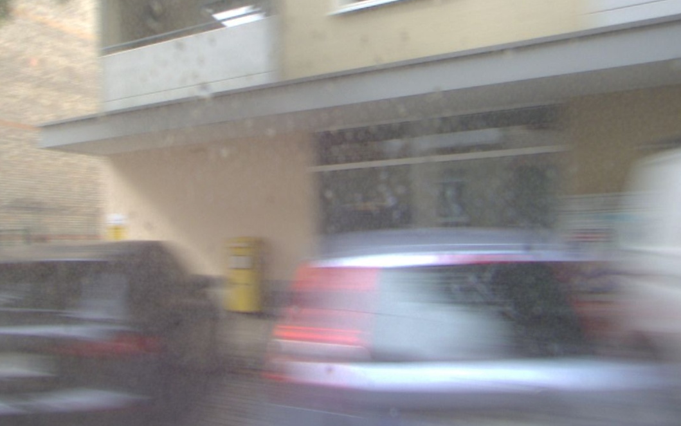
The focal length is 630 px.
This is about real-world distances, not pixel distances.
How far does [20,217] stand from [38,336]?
1867cm

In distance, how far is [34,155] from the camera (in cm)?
2028

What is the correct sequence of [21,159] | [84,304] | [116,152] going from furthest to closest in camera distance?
[21,159]
[116,152]
[84,304]

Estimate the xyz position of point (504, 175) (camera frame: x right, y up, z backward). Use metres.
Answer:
(2.25, 0.49, -9.10)

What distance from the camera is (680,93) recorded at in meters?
8.16

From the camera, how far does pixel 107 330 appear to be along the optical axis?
332 cm

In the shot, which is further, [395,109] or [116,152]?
[116,152]

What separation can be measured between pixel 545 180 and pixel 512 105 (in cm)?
108

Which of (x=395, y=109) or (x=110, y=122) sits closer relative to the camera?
(x=395, y=109)

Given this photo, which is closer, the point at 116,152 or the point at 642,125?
the point at 642,125

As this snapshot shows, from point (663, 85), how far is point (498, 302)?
564 cm

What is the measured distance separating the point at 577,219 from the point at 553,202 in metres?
0.56

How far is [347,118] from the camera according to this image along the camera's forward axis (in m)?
9.41

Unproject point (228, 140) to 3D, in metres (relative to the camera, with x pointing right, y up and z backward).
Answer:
(-1.97, 1.21, -10.95)

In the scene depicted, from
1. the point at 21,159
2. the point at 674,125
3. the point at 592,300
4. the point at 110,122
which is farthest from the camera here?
the point at 21,159

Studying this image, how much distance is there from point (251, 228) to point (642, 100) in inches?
236

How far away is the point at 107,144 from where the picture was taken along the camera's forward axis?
1094 cm

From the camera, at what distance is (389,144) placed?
12.0 meters

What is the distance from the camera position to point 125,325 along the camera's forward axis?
3370mm

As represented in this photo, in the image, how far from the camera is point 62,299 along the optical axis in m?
3.60

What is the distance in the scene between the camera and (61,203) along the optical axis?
21149 mm

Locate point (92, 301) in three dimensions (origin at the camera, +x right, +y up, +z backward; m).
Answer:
(-1.43, -0.49, -3.50)

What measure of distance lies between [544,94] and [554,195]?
1.31 metres
